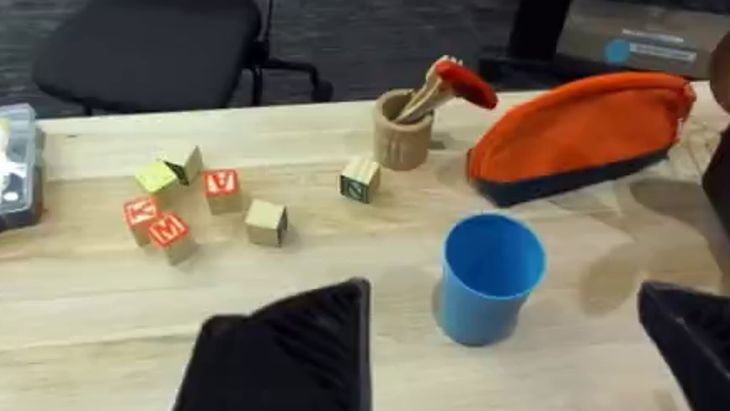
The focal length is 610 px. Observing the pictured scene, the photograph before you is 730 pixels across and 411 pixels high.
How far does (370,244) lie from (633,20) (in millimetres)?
1815

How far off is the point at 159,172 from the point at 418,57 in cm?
162.2

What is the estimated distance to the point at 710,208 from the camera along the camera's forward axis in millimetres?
611

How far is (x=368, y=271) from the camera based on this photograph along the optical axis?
0.556m

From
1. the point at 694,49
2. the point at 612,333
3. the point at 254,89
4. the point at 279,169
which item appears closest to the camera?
the point at 612,333

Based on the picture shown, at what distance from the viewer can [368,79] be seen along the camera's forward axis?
202.2 centimetres

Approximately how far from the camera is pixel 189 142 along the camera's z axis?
610 mm

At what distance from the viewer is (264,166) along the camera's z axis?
2.074 ft

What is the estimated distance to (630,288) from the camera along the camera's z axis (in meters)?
0.552

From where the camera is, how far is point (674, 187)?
0.626 meters

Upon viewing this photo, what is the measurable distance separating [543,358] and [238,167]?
350 mm

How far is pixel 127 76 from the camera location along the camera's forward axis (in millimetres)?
1316

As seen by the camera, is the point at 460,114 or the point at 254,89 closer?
the point at 460,114

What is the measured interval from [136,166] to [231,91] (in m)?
0.730

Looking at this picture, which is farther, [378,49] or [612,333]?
[378,49]

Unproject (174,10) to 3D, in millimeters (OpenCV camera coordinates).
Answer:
(-446, -455, 1462)

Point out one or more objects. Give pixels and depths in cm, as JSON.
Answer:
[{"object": "blue cup", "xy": [486, 278], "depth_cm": 51.9}]

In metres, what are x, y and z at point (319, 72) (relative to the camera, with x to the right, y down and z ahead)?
(-0.148, -0.437, 2.042)
